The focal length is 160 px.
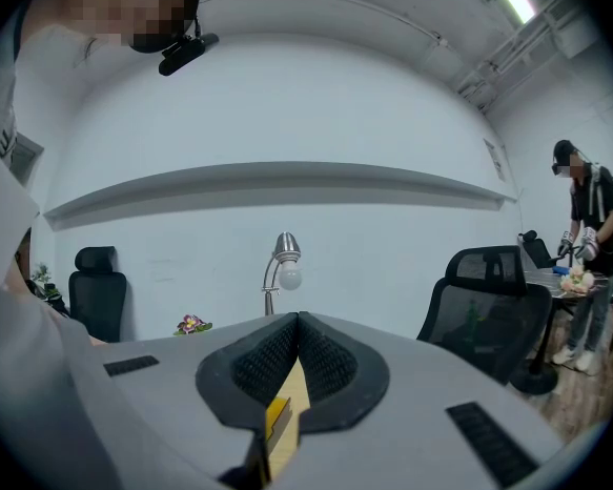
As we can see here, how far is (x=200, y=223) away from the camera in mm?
724

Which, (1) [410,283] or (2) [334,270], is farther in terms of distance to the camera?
(1) [410,283]

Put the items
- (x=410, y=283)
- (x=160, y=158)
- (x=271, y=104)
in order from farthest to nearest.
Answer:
1. (x=410, y=283)
2. (x=271, y=104)
3. (x=160, y=158)

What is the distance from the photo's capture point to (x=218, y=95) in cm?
62.8

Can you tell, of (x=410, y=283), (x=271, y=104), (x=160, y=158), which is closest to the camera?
(x=160, y=158)

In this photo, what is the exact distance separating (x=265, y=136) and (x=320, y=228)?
552 millimetres

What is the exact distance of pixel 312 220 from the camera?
837 millimetres

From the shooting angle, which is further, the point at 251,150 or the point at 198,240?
the point at 198,240

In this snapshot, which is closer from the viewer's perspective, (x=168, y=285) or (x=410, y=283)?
(x=168, y=285)

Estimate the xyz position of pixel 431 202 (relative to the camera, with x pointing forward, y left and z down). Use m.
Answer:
(1.022, -0.963, -0.311)

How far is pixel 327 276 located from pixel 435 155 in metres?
1.16

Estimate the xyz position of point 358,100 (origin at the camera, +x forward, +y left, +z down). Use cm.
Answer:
(79.1, -35.5, -94.5)

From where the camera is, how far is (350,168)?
2.550 feet

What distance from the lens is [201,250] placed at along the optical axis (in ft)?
2.36

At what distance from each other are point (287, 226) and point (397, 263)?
2.338 feet

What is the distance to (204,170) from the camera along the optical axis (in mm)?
629

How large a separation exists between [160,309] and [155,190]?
0.69 meters

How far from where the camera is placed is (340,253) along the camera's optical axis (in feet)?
2.81

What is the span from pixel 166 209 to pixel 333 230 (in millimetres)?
949

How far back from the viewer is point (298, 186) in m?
0.83

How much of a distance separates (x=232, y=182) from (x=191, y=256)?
449 millimetres

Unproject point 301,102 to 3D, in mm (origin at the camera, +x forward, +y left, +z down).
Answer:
(713, 20, -816)

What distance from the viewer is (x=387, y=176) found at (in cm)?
87.1
